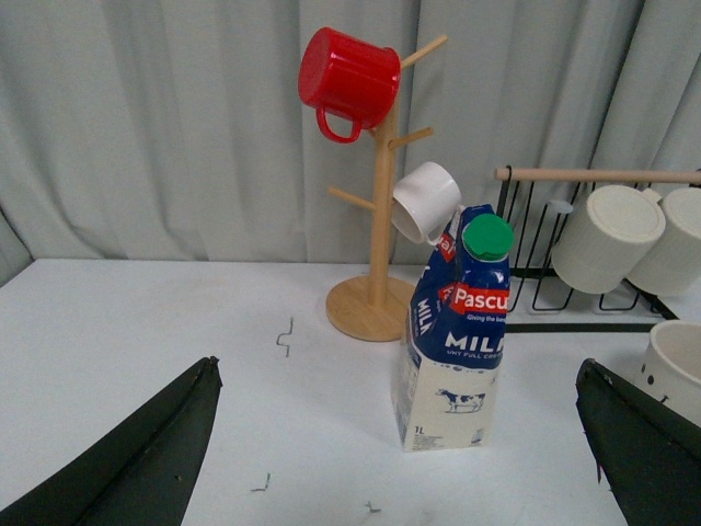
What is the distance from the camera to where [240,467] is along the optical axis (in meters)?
0.357

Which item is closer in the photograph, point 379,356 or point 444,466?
point 444,466

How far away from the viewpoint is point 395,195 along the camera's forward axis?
46.7 cm

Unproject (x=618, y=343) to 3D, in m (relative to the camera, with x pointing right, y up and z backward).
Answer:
(0.309, -0.085, -0.501)

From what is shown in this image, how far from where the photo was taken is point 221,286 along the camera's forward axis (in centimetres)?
58.9

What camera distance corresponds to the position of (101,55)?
1.505 feet

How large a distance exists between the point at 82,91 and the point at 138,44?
0.085m

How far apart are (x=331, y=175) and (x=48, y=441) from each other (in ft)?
1.279

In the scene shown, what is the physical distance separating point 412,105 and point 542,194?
19.9cm

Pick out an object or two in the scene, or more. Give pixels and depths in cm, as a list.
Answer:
- milk (455, 352): 29.8 cm

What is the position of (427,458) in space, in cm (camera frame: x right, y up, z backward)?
(6.5, -15.9, -36.7)

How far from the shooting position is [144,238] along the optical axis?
1.986 ft

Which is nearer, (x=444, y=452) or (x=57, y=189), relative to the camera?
(x=444, y=452)

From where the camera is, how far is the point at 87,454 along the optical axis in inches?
2.71

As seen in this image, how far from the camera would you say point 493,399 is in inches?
13.25

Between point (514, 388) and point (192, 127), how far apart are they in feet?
1.477

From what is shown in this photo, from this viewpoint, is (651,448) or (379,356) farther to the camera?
(379,356)

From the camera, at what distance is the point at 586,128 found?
52.0cm
